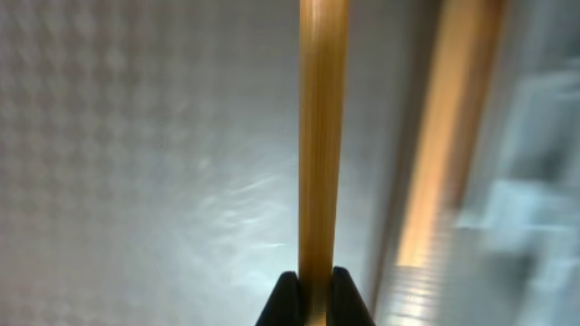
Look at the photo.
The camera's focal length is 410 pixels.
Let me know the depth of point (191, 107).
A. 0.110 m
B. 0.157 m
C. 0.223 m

C

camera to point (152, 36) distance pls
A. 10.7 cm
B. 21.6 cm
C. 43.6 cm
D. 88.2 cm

B

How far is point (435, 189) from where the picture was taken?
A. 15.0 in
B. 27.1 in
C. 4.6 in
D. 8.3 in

D

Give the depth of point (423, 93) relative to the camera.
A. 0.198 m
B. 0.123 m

A

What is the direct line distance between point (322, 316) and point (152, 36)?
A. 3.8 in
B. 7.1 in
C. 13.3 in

B

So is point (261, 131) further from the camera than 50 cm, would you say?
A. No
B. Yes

A

